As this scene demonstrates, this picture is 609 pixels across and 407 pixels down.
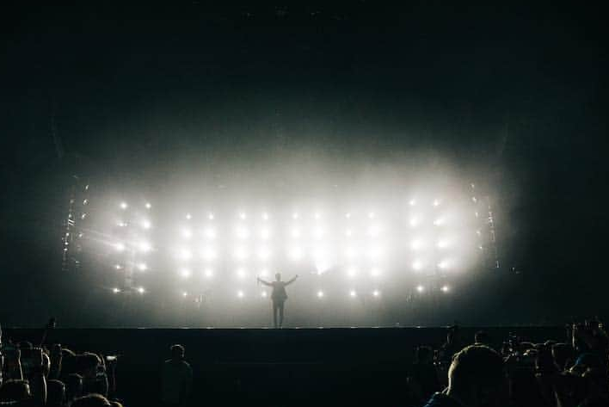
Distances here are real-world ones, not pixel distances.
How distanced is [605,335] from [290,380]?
6.48 meters

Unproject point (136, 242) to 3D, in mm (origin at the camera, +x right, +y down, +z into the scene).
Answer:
(-10249, 2348, 22835)

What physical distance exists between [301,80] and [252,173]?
262 inches

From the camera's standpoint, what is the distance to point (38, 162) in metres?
20.2

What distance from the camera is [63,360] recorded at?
645cm

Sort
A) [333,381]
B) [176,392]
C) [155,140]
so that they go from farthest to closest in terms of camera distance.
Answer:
[155,140] > [333,381] > [176,392]

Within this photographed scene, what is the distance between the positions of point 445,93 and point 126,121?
707 inches

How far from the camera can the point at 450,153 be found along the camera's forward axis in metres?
22.6

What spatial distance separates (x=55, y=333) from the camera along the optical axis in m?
11.4

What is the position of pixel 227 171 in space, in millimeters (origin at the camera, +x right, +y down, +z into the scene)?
(-4920, -2022, 24233)

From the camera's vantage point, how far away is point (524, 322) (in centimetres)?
2004

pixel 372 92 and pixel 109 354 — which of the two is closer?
pixel 109 354

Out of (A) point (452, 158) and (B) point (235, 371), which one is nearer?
(B) point (235, 371)

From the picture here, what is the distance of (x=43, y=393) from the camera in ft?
12.1

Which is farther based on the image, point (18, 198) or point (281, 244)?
point (281, 244)

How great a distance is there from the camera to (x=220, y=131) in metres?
23.1

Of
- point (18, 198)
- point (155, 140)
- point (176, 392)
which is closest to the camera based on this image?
point (176, 392)

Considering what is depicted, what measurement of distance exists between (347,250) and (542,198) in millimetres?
10496

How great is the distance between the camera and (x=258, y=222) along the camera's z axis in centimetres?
2441

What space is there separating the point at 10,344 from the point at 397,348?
374 inches

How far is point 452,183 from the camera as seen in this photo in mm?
22347

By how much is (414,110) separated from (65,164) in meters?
19.9

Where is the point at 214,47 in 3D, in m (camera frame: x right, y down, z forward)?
(-4.40, -7.58, 18.59)
